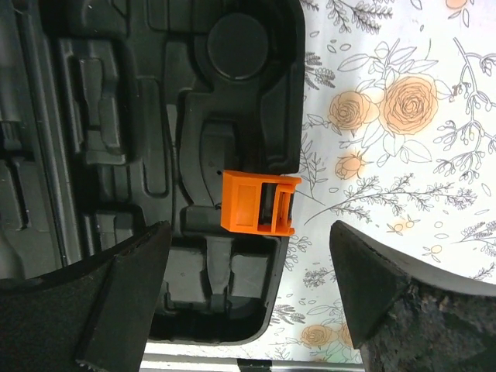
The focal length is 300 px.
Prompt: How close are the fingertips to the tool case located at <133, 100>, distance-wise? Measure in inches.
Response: 4.2 inches

